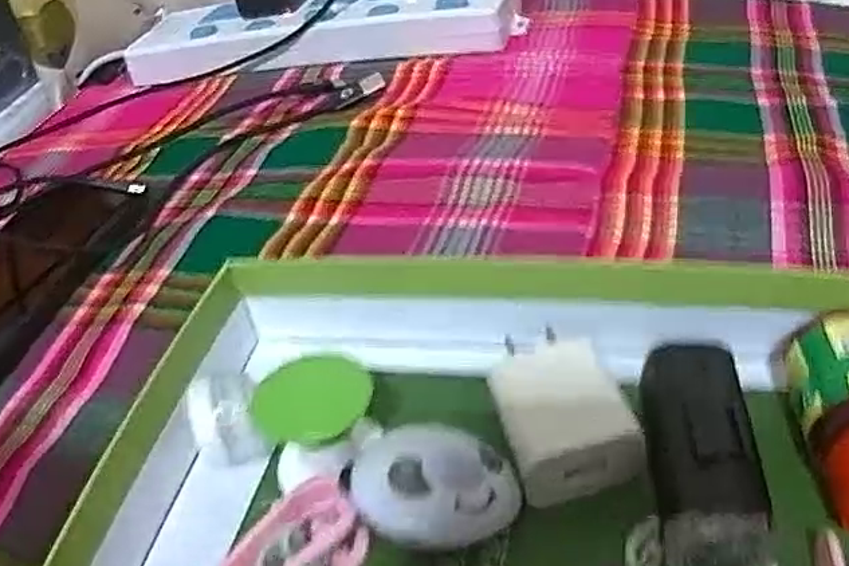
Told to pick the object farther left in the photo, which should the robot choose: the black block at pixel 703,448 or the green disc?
the green disc

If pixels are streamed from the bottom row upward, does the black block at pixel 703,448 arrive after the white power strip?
no

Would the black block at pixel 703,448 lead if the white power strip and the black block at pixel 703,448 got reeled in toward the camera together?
yes

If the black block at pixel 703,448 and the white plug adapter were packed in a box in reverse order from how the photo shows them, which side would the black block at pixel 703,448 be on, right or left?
left

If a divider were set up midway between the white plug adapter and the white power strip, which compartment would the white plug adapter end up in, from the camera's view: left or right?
right

